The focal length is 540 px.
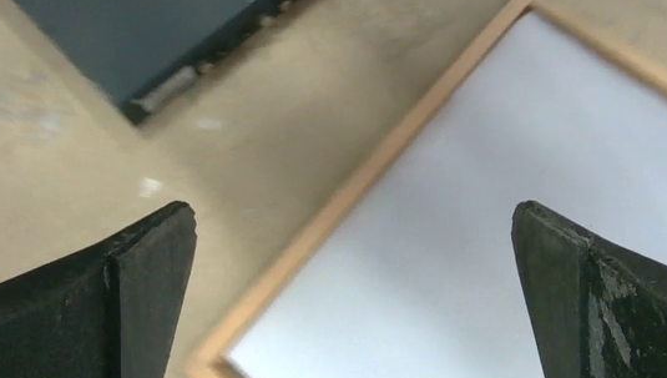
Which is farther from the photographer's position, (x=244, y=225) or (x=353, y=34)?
(x=353, y=34)

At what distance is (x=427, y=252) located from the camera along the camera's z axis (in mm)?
422

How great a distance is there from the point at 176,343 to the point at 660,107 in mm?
446

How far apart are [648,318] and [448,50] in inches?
17.10

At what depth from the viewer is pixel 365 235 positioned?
42.8 cm

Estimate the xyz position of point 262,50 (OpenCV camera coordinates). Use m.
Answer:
(-0.064, -0.126, 0.489)

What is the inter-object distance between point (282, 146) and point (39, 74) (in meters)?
0.232

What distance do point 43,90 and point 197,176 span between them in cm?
16.7

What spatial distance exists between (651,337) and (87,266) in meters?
0.094

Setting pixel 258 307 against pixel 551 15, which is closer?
pixel 258 307

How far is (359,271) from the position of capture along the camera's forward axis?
0.419 meters

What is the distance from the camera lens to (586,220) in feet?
1.402

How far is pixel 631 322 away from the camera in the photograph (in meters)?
0.085

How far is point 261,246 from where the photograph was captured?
0.428 meters

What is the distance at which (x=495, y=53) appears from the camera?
483mm

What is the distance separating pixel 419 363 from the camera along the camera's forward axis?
1.295ft

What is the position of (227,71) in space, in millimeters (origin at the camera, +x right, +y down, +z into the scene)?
(-94, -105, 482)

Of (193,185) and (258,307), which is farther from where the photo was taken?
(193,185)

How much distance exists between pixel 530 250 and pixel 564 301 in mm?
23

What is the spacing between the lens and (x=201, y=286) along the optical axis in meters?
0.420

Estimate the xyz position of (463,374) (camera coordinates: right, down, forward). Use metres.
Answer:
(0.093, 0.133, 0.391)

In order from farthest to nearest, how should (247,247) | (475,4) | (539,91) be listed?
(475,4)
(539,91)
(247,247)

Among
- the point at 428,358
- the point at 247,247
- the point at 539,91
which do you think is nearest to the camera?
the point at 428,358
